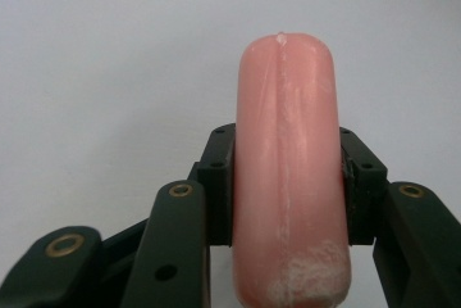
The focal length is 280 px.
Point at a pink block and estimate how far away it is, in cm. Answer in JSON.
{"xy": [290, 236], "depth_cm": 7.2}
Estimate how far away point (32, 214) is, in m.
0.13
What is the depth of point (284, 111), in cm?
8.2
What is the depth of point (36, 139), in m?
0.14
